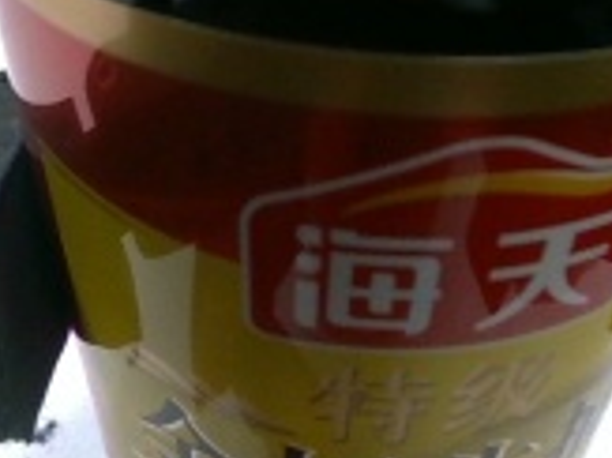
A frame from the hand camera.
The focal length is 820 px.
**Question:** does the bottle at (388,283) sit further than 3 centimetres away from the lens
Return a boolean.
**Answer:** true

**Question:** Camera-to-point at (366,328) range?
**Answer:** approx. 6.7 centimetres

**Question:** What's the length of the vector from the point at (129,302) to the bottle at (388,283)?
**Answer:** approx. 2.5 centimetres

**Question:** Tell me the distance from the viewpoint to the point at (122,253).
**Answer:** approx. 7.1 centimetres

